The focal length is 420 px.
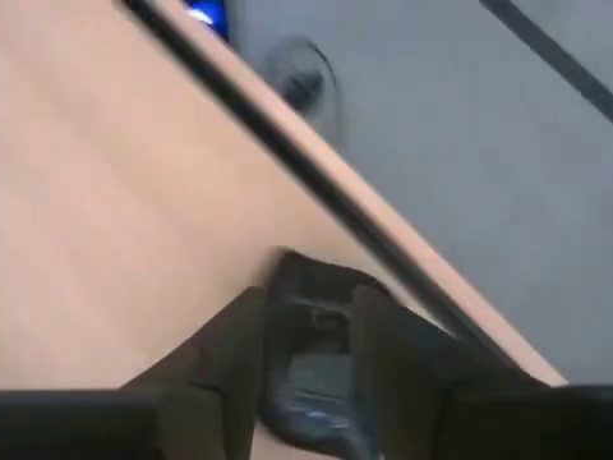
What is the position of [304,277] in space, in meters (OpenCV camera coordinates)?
(-0.001, 0.023, 0.203)

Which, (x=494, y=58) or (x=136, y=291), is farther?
(x=494, y=58)

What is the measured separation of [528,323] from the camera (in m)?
1.161

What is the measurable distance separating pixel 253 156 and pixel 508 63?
127.9cm

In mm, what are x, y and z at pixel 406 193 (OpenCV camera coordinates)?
(273, -100, 1170)

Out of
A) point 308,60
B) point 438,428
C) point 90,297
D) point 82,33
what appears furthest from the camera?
point 308,60

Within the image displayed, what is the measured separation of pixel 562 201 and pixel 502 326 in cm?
112.7

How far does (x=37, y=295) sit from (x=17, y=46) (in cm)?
14.7

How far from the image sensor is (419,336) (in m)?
0.078

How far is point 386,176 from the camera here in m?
1.169

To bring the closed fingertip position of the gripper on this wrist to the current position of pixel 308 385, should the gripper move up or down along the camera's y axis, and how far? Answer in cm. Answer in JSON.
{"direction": "down", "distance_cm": 5.1}

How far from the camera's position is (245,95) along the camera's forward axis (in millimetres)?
259

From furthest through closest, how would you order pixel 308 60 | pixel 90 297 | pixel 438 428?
pixel 308 60
pixel 90 297
pixel 438 428

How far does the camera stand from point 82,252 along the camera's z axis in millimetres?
217

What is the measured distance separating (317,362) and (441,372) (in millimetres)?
132

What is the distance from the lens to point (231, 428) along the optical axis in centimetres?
6.4

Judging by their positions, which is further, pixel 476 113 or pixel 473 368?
pixel 476 113

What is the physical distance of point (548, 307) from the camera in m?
1.175

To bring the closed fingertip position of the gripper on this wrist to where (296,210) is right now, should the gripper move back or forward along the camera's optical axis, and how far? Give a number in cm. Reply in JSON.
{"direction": "forward", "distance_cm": 12.5}

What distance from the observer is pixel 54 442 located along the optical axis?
0.112ft

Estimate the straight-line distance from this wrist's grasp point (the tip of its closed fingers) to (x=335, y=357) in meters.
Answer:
0.092

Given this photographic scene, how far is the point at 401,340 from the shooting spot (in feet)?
0.253

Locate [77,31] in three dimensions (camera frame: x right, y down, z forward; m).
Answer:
(-0.136, -0.118, 0.236)

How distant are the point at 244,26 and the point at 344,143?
1.465ft

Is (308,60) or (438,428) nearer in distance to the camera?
(438,428)

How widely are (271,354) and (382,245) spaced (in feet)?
0.310

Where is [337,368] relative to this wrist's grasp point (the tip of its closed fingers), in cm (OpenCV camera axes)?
(1.2, 4.4, 8.1)
